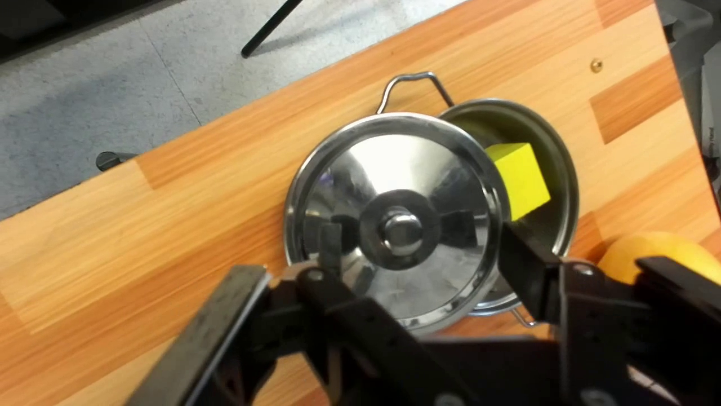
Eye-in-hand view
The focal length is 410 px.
range to the pot at (x=565, y=170) = 19.7 centimetres.
the lid at (x=450, y=152) range from camera = 17.1 centimetres.
the surface at (x=266, y=192)/the surface at (x=253, y=71) closer to camera = The surface at (x=266, y=192).
the surface at (x=591, y=199) z-depth = 24.4 centimetres.
line length the lid at (x=450, y=152) to the pot at (x=565, y=170) = 6.5 centimetres.
the surface at (x=235, y=258) camera depth = 19.2 centimetres.
the surface at (x=529, y=288)/the surface at (x=85, y=327) farther from lens = The surface at (x=85, y=327).
